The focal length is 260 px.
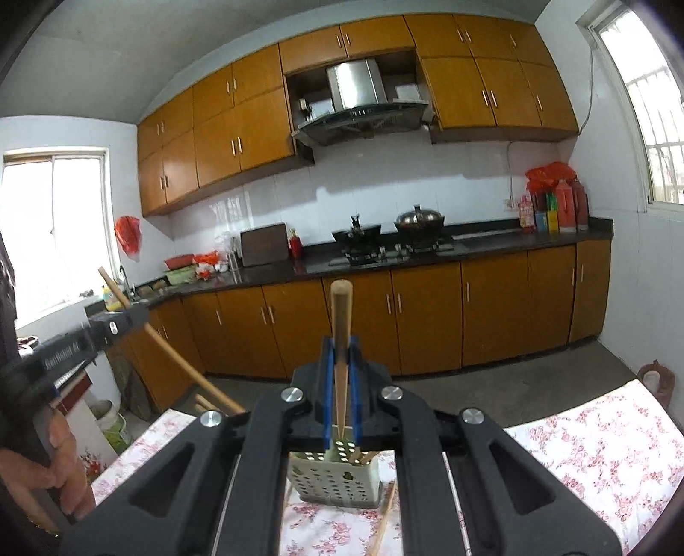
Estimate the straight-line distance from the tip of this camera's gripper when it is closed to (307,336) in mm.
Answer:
1476

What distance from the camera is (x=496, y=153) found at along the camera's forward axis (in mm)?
1539

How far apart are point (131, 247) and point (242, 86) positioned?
5.212 feet

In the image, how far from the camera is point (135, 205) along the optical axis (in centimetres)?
180.6

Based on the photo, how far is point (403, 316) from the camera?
140.6 cm

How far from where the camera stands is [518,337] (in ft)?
4.245

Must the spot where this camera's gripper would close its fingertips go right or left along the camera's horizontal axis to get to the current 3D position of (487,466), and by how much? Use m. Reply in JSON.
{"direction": "right", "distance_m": 0.036}

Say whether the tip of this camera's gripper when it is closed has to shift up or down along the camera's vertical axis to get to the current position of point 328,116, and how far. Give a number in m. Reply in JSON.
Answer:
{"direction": "up", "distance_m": 0.968}

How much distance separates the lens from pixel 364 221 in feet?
6.145

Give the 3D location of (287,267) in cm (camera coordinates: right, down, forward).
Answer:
(-35.6, -8.0, 173.5)

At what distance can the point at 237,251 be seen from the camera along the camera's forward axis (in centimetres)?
210.4

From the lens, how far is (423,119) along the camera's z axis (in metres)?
1.424

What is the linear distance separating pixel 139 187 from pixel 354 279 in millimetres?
2184

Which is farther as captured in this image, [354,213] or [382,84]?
[354,213]

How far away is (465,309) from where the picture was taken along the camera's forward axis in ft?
4.339

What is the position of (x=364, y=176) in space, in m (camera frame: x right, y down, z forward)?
(0.171, -0.738, 1.797)

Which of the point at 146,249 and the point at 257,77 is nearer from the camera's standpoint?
the point at 257,77

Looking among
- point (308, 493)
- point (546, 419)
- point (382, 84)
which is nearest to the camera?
point (308, 493)

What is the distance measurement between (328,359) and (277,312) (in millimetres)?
1510

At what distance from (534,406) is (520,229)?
1249mm

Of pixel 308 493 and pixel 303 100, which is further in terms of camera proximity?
pixel 303 100

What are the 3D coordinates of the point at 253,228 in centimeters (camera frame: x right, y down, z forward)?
(-72.2, -42.2, 207.2)

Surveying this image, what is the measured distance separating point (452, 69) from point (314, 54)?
90.8 cm

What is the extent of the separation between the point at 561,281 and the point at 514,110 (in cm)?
109.9

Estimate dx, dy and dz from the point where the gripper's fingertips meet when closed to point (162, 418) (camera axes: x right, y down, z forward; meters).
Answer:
(-0.483, 0.341, 0.383)

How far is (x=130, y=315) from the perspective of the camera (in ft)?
0.485

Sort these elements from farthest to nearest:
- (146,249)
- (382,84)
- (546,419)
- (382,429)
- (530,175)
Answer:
(146,249)
(530,175)
(382,84)
(546,419)
(382,429)
